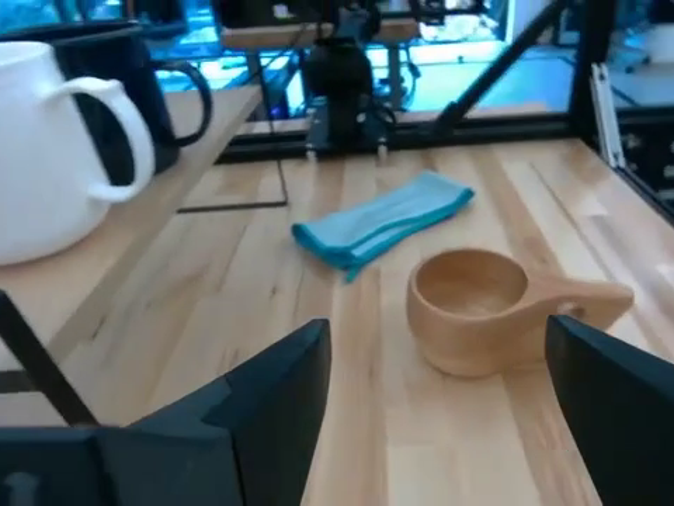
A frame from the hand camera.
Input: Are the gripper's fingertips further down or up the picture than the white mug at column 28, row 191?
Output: Down.
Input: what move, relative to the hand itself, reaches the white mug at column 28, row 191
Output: Left: 17.7 centimetres, then up: 1.4 centimetres, then forward: 10.6 centimetres.
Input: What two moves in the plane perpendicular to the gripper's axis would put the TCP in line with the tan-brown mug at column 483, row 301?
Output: Right: 6.4 centimetres, then down: 10.8 centimetres.
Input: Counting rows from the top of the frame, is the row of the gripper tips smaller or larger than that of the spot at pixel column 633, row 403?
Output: Smaller.
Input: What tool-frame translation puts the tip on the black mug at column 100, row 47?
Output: Left: 17.5 centimetres, then up: 8.0 centimetres, then forward: 18.1 centimetres.
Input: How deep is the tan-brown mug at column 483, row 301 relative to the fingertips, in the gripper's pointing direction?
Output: 24.8 centimetres.
